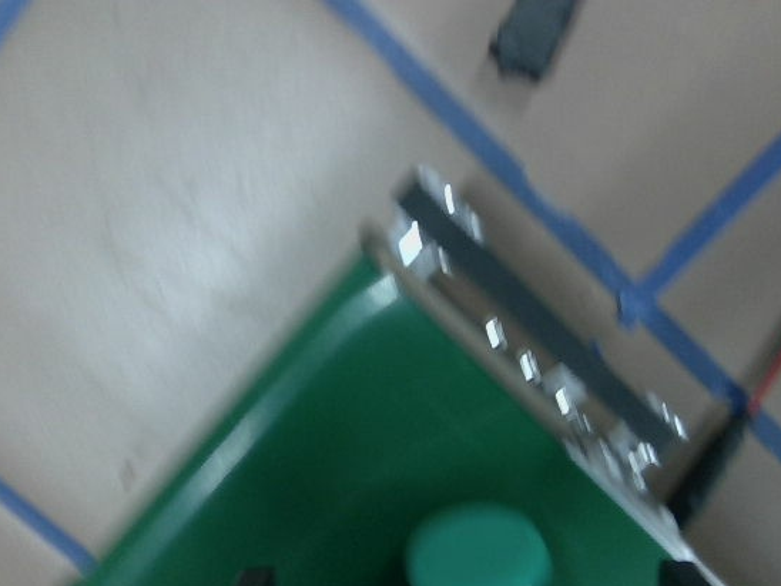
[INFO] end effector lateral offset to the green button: Right 9 millimeters
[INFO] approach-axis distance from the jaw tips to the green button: 46 millimeters
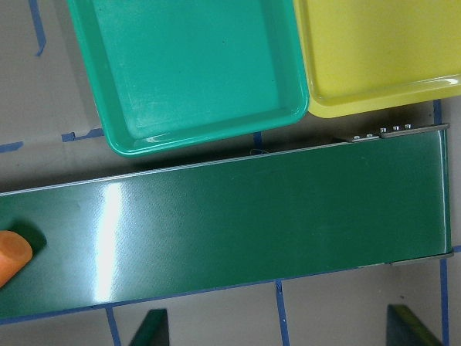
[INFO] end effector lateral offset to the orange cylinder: Left 270 millimeters
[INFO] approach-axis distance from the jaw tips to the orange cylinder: 232 millimeters
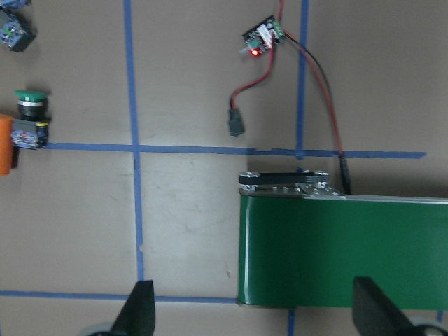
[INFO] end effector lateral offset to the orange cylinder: Left 313 millimeters
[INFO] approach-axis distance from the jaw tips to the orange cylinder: 287 millimeters
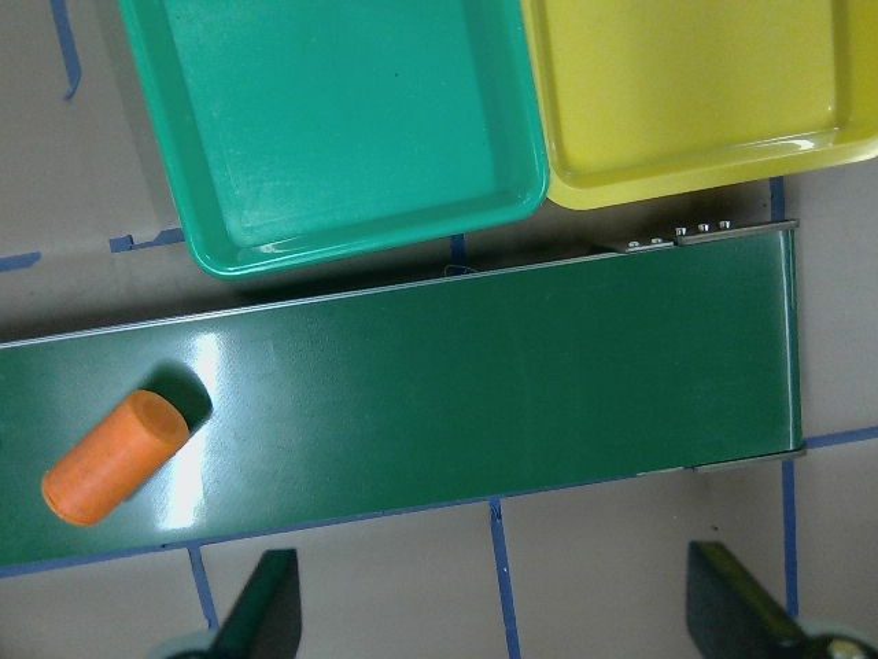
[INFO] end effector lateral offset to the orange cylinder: Left 195 millimeters
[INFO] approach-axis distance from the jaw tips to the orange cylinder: 228 millimeters
